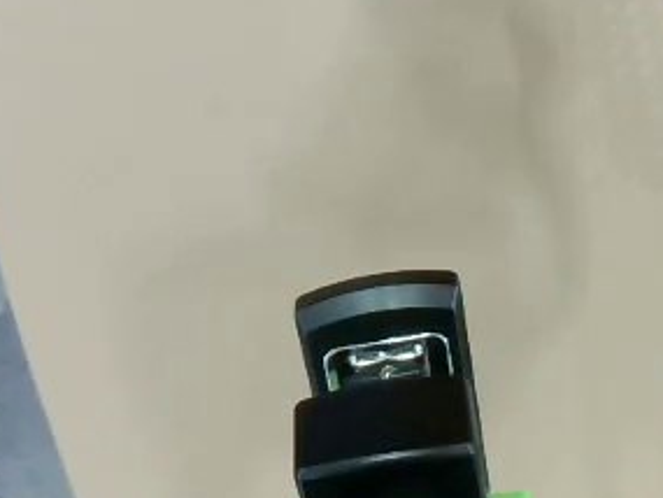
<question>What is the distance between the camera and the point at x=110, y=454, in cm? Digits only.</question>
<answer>53.3</answer>
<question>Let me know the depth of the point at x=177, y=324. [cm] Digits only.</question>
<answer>50.7</answer>
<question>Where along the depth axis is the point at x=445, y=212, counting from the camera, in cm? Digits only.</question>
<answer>47.6</answer>
